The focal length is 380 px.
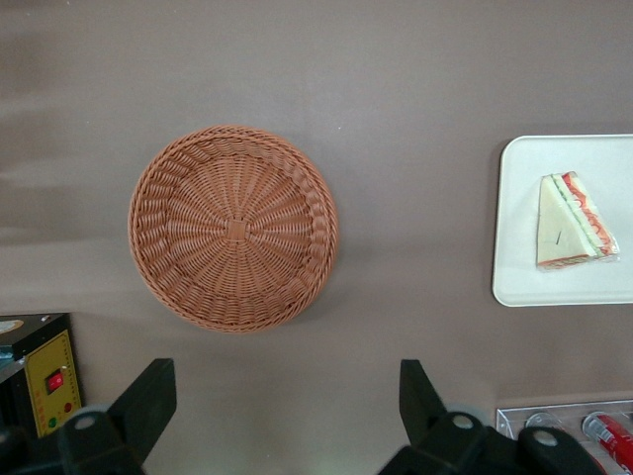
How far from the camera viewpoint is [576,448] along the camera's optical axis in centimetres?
9.3

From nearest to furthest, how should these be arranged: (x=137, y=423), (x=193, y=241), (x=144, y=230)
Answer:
(x=137, y=423), (x=144, y=230), (x=193, y=241)

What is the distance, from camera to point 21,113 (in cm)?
54.8

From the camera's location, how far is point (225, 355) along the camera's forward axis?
2.050 ft

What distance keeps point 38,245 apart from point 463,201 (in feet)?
2.150

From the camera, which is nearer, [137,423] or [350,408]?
[137,423]

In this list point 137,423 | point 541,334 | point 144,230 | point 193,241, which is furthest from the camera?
point 541,334

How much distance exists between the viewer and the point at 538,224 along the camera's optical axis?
1.947 ft

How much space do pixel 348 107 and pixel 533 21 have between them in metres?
0.287

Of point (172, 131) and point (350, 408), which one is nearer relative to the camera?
point (172, 131)

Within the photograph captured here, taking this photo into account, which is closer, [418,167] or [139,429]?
[139,429]

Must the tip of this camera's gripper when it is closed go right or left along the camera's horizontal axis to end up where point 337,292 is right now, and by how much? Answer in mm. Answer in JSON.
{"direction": "right", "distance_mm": 42}

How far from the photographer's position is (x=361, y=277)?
0.605 meters

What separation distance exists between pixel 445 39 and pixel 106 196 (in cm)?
54.7

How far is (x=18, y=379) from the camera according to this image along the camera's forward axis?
49.1cm

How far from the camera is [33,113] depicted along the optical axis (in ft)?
1.799

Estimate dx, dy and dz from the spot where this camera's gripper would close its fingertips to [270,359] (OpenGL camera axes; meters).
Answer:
(-0.068, -0.139, -0.465)

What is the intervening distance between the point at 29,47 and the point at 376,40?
48.4 cm

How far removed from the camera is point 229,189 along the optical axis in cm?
56.4

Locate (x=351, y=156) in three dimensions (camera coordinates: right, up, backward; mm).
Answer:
(48, 127, -570)

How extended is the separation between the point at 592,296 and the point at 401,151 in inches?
15.53

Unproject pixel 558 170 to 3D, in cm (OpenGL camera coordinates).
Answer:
(36.4, 10.9, -58.0)

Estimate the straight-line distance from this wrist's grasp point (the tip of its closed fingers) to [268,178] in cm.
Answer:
42.9

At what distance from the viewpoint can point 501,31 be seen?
0.543 metres

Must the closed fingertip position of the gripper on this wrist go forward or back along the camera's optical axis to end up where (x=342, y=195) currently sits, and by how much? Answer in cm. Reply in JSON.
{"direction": "forward", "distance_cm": 41.7}

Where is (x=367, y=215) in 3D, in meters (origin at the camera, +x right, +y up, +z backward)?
(0.074, 0.042, -0.587)

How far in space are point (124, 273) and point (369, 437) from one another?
0.490 metres
